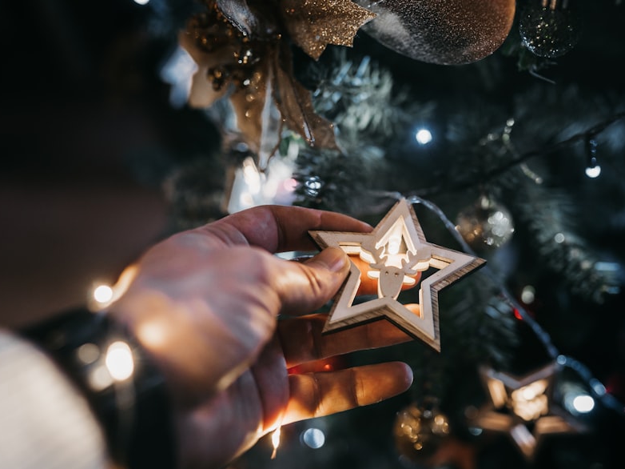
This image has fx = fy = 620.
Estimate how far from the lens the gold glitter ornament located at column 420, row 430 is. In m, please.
0.332 meters
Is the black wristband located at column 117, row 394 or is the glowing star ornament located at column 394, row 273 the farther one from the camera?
the glowing star ornament
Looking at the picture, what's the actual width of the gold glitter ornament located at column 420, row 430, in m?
0.032 meters
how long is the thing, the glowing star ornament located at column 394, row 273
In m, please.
0.078 meters
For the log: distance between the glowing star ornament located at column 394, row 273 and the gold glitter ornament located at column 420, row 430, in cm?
10.3 centimeters
